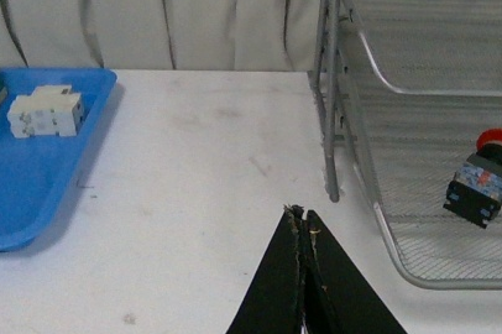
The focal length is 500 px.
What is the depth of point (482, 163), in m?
0.360
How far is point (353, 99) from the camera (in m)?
0.444
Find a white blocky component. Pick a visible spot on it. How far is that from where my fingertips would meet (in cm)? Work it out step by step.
Where the fingertips would meet: pixel (291, 208), depth ≈ 10.2 cm
White blocky component: pixel (52, 110), depth ≈ 57.8 cm
Forward = object depth - fingertip depth = 57.8 - 10.2 = 47.6 cm
Right of the fingertips ≈ -23.9 cm
Down from the fingertips ≈ -1.4 cm
Straight-line distance = √(forward² + right² + down²) = √(47.6² + (-23.9)² + (-1.4)²) = 53.3 cm
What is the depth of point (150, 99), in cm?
66.2
